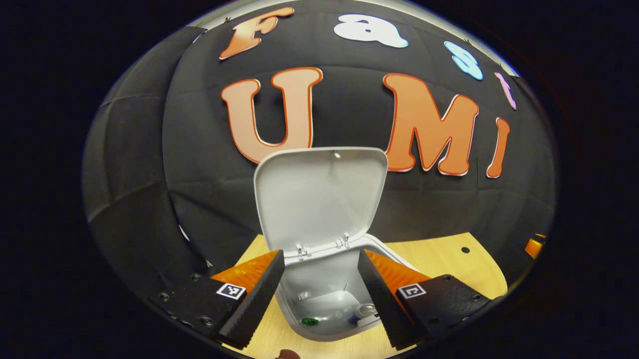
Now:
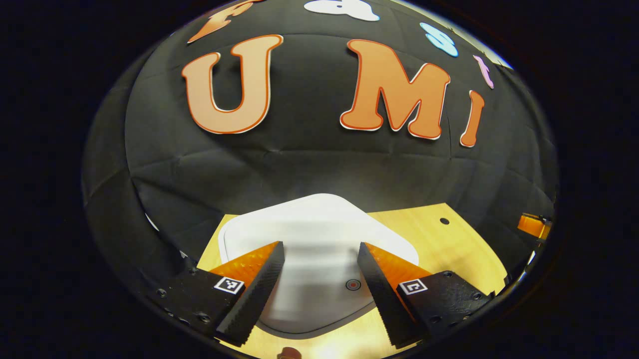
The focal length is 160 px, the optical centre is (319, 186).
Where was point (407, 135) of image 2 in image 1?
[437, 174]
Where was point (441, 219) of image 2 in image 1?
[462, 248]
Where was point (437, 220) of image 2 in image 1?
[459, 249]
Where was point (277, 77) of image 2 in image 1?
[318, 115]
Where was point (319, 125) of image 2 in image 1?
hidden
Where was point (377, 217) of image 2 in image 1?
[402, 247]
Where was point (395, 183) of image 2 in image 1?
[422, 216]
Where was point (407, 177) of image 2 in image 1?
[434, 211]
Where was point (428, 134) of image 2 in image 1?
[456, 171]
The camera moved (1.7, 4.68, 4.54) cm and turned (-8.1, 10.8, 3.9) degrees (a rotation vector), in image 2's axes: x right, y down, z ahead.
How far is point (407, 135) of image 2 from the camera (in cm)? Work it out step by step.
Match in image 1: (437, 174)
Lens distortion: too large to triangulate
Depth by eye ≈ 43.5 cm
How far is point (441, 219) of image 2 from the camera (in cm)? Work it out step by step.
Match in image 1: (462, 248)
Lens distortion: too large to triangulate
Depth by eye ≈ 63.0 cm
